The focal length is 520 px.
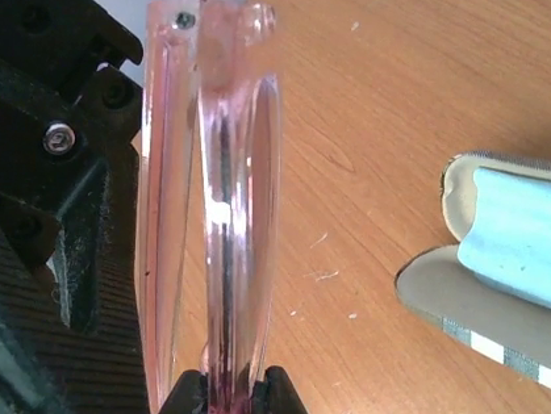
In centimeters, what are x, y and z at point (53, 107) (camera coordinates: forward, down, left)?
(10.2, -2.1, 4.6)

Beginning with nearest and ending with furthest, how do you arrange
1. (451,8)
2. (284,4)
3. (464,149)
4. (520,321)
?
(520,321)
(464,149)
(451,8)
(284,4)

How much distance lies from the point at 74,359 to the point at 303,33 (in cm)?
46.9

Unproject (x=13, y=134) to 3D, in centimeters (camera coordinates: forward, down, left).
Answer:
(9.4, -1.4, 5.0)

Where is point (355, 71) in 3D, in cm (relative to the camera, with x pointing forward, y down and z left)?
(43.1, -11.1, -6.5)

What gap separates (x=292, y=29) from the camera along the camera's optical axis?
0.503m

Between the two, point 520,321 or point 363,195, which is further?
point 363,195

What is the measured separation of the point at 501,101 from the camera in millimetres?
340

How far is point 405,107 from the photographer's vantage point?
38.8 centimetres

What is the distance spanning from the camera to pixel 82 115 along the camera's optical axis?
10.9cm

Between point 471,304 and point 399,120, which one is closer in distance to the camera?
point 471,304

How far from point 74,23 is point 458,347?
28.1 centimetres

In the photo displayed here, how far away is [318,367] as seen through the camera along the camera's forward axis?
0.373 meters

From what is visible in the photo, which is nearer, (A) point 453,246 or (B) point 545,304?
(B) point 545,304

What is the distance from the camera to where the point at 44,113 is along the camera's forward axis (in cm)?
9.9

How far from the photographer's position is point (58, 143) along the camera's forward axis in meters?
0.103

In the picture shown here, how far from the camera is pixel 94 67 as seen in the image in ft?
0.397

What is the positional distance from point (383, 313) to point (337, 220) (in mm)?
81

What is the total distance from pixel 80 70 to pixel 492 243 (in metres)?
0.255

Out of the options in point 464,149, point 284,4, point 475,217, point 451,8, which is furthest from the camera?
point 284,4

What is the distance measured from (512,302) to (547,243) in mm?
36

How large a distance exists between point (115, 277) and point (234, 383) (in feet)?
0.087

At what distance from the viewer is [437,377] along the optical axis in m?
0.317
